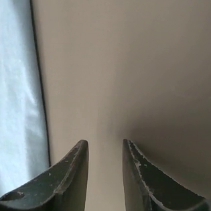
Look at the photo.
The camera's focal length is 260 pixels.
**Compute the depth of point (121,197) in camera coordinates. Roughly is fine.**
Close to 15 centimetres.

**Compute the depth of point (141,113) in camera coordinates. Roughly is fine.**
Close to 14 centimetres.

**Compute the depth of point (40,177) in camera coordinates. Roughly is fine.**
Close to 9 centimetres.

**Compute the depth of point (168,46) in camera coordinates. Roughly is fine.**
Close to 12 centimetres.

